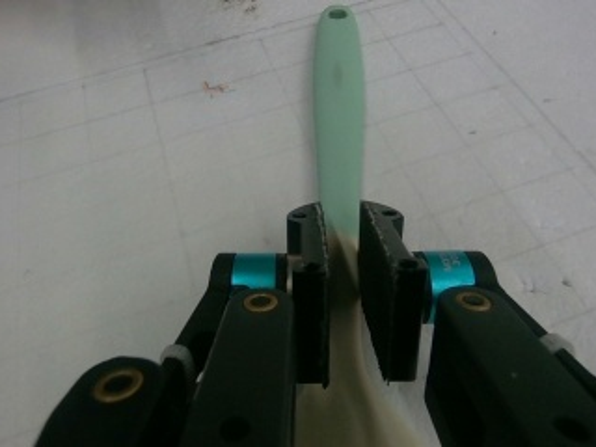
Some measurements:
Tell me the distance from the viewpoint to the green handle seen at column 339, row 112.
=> 5.6 inches
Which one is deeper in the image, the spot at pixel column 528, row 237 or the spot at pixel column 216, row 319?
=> The spot at pixel column 528, row 237
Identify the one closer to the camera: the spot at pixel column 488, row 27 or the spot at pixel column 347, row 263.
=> The spot at pixel column 347, row 263
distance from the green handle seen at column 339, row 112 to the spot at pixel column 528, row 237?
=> 2.8 inches
